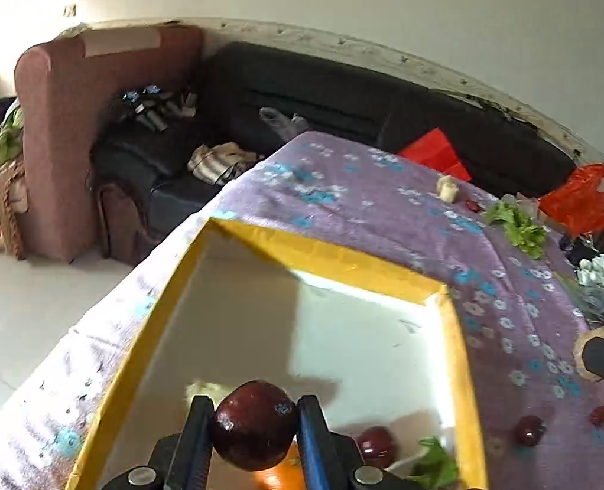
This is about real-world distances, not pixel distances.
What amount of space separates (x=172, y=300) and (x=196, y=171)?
104.1 cm

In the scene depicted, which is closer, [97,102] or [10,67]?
[97,102]

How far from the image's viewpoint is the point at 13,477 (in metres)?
0.13

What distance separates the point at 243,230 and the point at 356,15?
1.62 metres

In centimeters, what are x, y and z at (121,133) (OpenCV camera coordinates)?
(-62.8, -43.2, 115.9)

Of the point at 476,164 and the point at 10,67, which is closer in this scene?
the point at 476,164

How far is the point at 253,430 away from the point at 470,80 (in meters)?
1.83

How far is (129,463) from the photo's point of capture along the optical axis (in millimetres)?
162

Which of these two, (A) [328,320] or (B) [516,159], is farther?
(B) [516,159]

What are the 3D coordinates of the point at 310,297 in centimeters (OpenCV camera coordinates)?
(0.8, 4.6, 32.1)

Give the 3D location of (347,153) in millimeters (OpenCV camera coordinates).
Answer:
(89, -177, 680)

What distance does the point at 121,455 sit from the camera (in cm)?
16.4

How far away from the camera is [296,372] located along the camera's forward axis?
25.3 centimetres

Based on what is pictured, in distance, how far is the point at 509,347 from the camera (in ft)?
1.12

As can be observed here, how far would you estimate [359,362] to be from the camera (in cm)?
27.7

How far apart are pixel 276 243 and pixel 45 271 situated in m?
1.38

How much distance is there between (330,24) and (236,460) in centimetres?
183.3

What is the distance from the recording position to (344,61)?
1.59 metres

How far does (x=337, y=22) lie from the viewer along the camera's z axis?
4.949ft

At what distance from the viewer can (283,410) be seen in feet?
0.34

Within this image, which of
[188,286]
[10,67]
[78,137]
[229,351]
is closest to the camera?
[229,351]

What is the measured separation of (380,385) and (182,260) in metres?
0.18

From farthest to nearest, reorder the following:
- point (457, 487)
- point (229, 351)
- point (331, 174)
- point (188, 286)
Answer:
point (331, 174)
point (188, 286)
point (229, 351)
point (457, 487)
